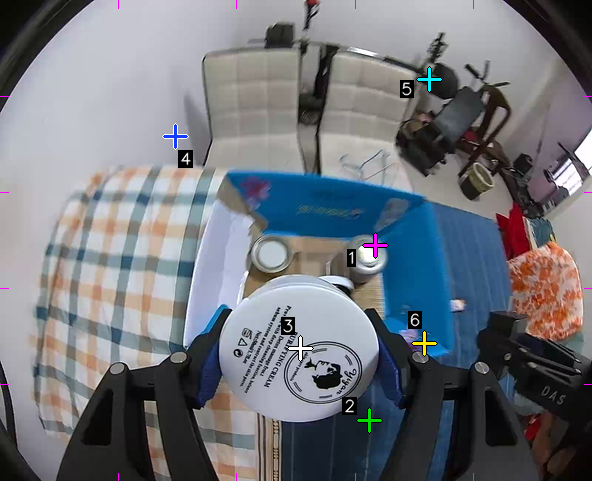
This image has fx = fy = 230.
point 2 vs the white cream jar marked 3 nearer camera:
The white cream jar marked 3
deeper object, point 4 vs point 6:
Point 4
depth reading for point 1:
34 centimeters
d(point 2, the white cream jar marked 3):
33 centimeters
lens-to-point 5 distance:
116 centimeters
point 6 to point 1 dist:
17 centimeters
